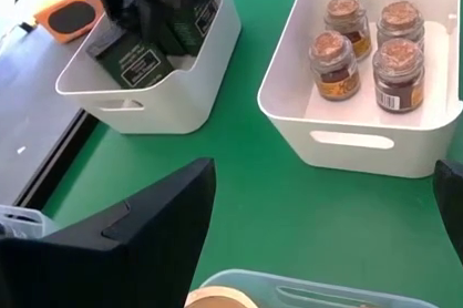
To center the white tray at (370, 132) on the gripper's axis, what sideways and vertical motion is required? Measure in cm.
4.5 to the right and 3.5 down
